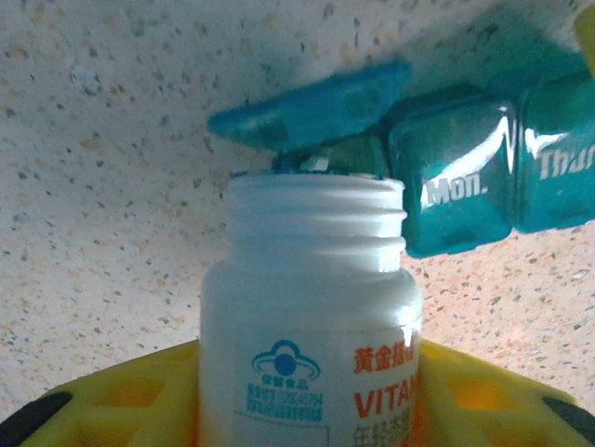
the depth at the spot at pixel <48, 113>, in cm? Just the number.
10.3
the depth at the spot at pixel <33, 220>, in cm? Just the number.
12.2
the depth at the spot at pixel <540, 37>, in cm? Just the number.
9.2
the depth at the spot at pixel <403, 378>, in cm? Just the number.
6.1
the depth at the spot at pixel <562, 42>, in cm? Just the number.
9.3
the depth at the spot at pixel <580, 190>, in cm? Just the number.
8.8
